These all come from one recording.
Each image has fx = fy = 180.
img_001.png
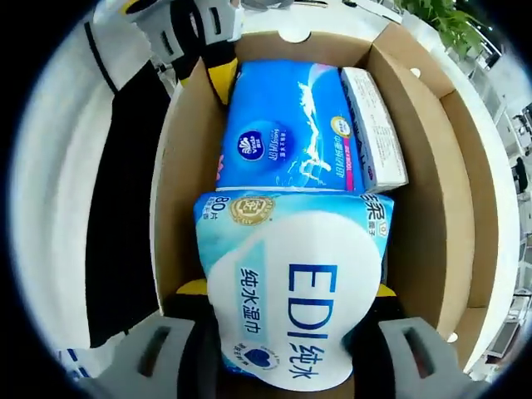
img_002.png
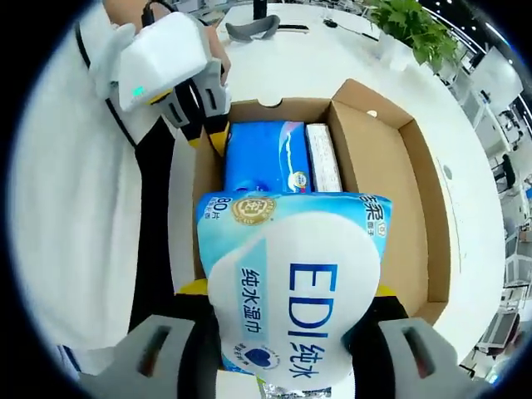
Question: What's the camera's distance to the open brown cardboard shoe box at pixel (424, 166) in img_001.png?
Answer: Maybe 83mm.

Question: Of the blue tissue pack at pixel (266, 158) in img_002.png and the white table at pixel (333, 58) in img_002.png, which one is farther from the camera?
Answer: the white table

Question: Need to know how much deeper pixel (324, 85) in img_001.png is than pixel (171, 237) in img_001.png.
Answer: It's 40mm deeper.

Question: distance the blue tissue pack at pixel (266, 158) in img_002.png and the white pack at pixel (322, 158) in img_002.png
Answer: Roughly 63mm in a straight line.

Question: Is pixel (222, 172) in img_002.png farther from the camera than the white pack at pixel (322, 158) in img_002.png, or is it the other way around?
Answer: My answer is pixel (222, 172) in img_002.png.

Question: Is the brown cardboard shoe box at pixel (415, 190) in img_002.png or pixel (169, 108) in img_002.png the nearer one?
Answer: Going with pixel (169, 108) in img_002.png.

